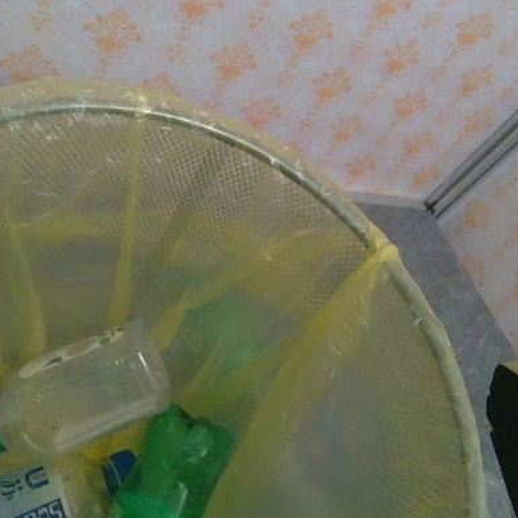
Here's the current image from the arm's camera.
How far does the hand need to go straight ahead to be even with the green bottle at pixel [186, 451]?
~173 mm
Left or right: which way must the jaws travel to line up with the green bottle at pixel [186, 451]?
left
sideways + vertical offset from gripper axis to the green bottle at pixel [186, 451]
left by 26 mm / down by 234 mm
